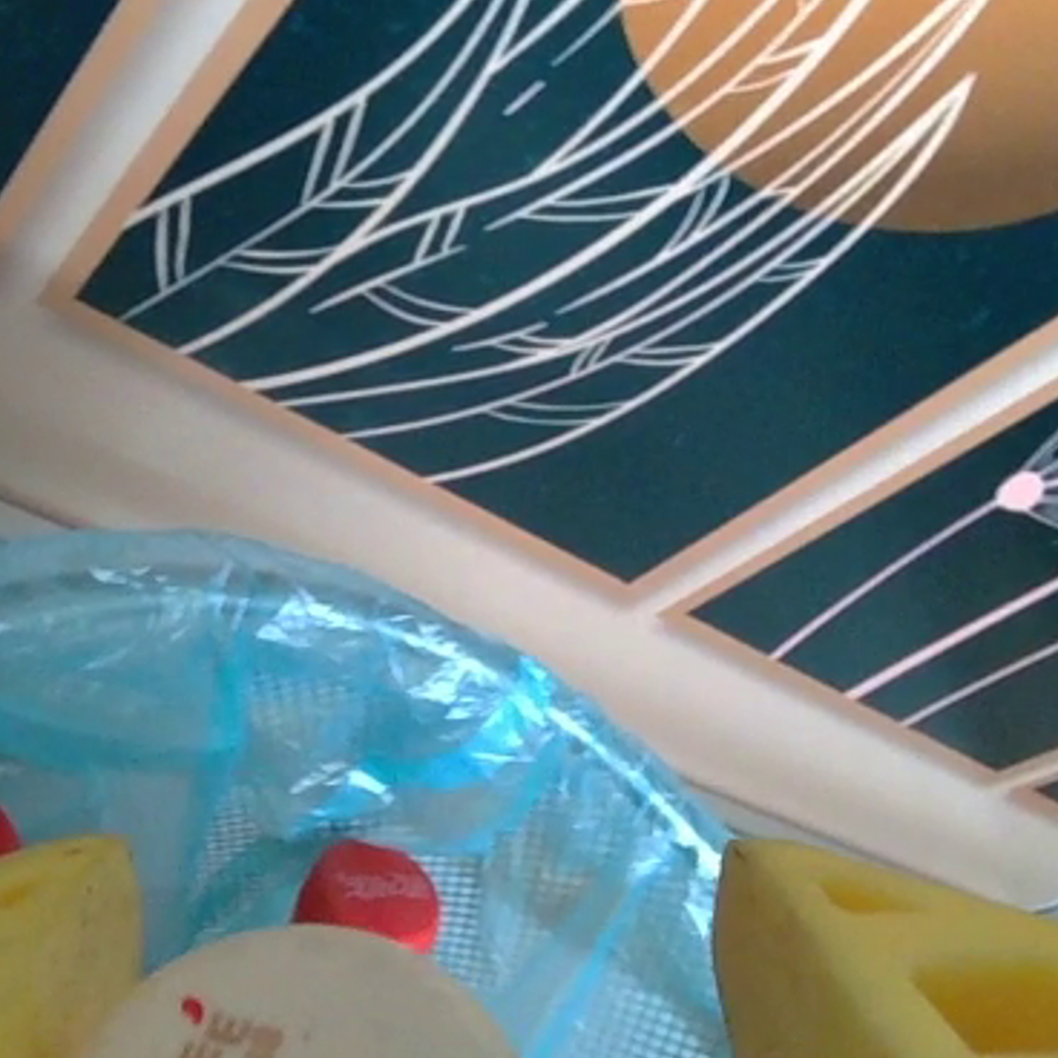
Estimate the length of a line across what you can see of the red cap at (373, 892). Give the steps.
Actual size ≈ 2.8 cm
Edge pixels: (308, 876), (437, 908)
Apparent size = √((437 - 308)² + (908 - 876)²) = 133 px
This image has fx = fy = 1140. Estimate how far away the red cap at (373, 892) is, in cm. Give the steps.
Depth = focal length · actual size / apparent size = 1140 · 2.8 / 133 = 24.0 cm
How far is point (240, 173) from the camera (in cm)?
39.6
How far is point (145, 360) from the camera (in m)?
0.46
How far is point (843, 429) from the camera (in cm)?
49.4
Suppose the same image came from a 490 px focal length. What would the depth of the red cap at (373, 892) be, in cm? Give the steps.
Depth = focal length · actual size / apparent size = 490 · 2.8 / 133 = 10.3 cm
